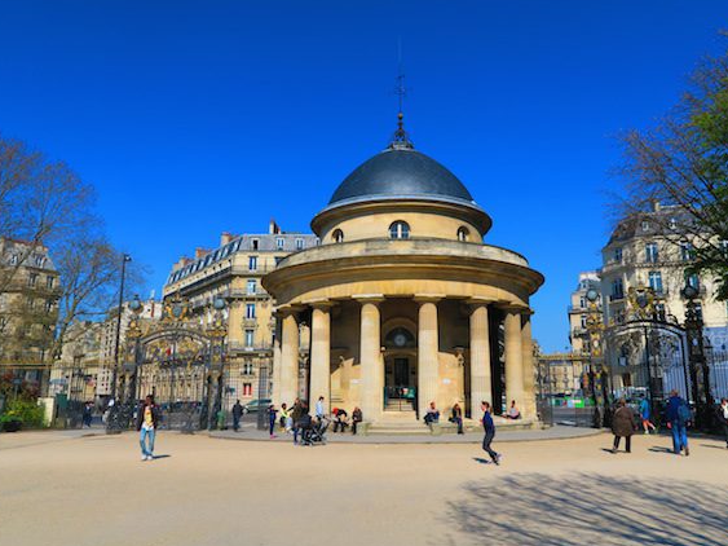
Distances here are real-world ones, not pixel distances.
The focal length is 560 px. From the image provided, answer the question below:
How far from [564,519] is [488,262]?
15934 mm

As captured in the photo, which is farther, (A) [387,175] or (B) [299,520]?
(A) [387,175]

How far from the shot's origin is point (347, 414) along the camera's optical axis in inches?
933

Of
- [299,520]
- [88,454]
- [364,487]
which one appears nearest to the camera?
[299,520]

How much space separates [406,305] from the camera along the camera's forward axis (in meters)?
25.1

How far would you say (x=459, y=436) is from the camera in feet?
65.8

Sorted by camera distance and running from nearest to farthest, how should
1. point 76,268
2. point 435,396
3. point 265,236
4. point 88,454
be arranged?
point 88,454, point 435,396, point 76,268, point 265,236

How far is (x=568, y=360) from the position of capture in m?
28.9

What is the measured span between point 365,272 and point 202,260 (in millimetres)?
56730

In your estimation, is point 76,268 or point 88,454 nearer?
point 88,454

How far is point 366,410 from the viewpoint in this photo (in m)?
21.5

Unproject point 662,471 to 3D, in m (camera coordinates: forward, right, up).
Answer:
(11.84, 6.45, -4.28)

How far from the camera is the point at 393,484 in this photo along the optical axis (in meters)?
10.4

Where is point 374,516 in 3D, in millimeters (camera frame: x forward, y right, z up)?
(7742, 147, -3387)

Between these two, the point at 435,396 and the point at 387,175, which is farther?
the point at 387,175

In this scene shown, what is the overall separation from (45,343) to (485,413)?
3029 centimetres

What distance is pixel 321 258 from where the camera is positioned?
2309cm

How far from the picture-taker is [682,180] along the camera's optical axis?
71.0ft

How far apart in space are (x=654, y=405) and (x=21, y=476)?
76.5 feet

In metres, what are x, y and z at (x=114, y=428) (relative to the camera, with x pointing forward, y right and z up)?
(26.33, -11.62, -7.26)

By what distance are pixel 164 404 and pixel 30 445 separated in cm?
2636

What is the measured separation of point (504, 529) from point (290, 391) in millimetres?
18490

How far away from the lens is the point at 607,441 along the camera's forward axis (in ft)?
62.7
